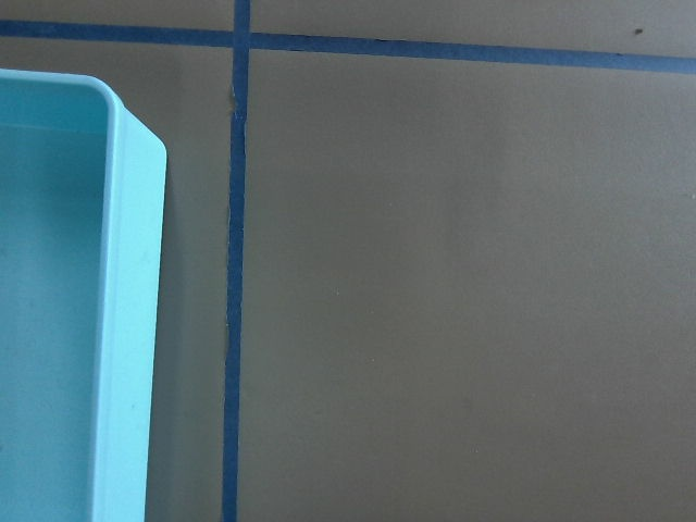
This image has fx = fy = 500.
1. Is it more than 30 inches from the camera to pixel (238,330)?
no
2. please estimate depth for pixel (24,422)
around 330 millimeters
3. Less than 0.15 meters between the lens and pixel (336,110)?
no
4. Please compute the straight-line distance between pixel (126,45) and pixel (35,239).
around 139 millimeters
